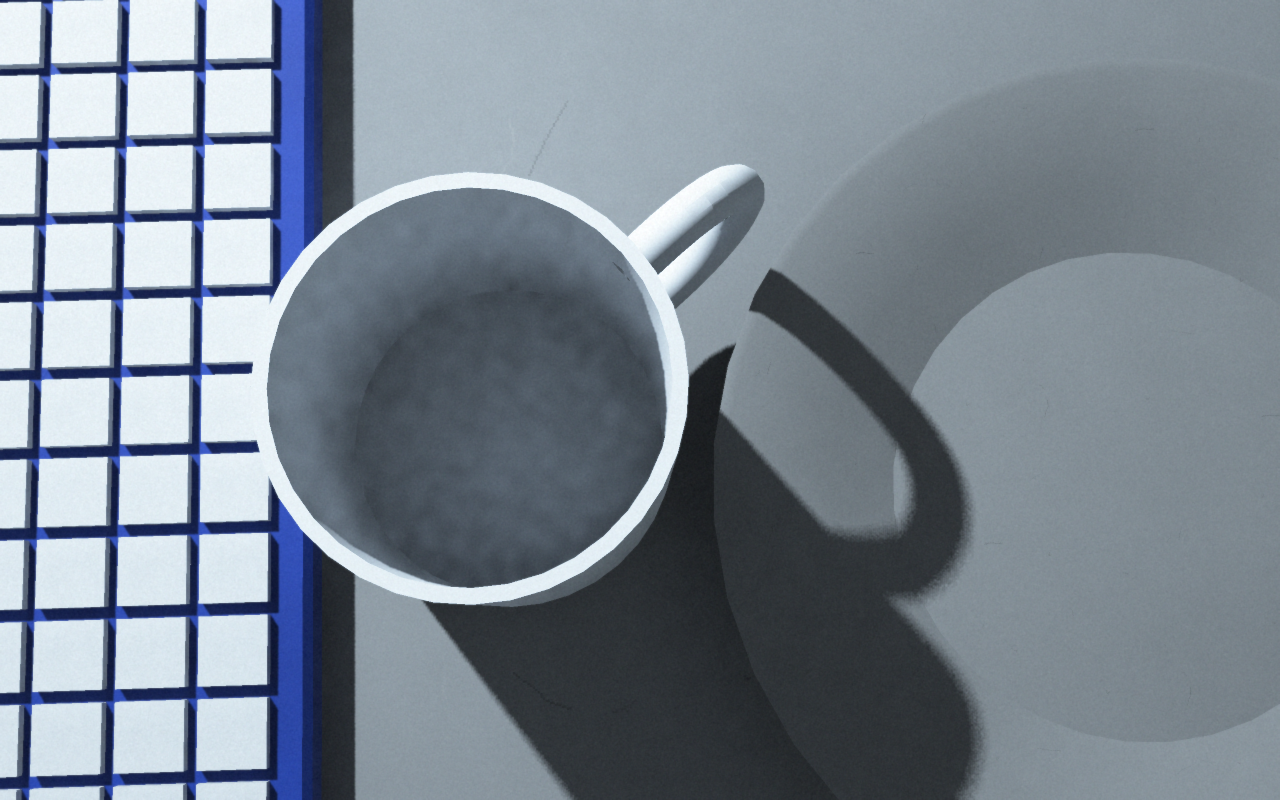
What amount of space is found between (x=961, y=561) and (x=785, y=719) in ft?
0.198

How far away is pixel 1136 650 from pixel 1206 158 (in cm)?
12.3

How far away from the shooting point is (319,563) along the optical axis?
35.0cm

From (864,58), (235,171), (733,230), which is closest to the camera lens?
(733,230)

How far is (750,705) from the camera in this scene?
350mm

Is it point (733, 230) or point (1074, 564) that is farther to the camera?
point (1074, 564)

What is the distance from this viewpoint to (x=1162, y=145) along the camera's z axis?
35.8 centimetres

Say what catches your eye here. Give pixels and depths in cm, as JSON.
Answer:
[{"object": "mug", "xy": [486, 380], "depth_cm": 35.7}]

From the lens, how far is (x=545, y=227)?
29.4 cm

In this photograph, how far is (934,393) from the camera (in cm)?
35.8

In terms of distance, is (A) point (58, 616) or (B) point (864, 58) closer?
(A) point (58, 616)

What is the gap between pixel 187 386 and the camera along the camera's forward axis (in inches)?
13.52

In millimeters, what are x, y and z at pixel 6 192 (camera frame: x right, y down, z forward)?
(-154, -50, 350)

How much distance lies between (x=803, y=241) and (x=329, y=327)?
0.116 m

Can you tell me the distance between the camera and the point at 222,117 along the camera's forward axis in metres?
0.353

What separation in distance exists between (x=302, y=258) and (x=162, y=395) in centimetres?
9.1

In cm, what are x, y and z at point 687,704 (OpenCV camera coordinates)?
(1.2, 7.4, 35.0)

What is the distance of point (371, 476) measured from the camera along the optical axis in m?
0.353
